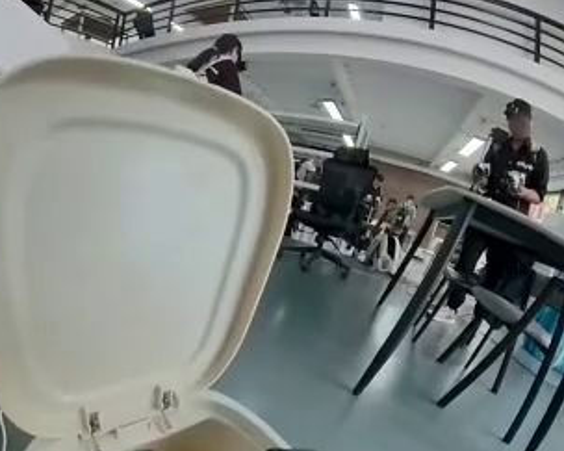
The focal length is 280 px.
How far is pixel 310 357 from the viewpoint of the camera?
1.077 metres

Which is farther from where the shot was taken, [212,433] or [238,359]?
[238,359]

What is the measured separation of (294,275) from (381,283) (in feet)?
3.498

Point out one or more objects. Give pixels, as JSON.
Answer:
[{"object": "lid", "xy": [115, 227]}]

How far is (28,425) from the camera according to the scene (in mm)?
98

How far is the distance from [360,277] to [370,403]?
1940mm

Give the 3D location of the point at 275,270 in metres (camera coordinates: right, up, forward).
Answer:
(-0.045, -0.338, 2.189)

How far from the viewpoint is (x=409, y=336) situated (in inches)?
63.71

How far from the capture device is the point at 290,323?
1332 mm

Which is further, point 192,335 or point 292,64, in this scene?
point 292,64

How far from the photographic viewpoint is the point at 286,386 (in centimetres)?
84.0

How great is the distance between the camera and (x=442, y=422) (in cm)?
87.3

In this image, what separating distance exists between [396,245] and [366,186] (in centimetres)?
95.3

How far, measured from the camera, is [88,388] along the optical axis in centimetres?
14.4

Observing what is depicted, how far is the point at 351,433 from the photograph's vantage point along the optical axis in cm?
70.4

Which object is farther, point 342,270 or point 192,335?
point 342,270

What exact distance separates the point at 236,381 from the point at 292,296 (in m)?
0.960

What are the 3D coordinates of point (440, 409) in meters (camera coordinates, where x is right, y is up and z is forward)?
(0.694, -0.680, 0.960)
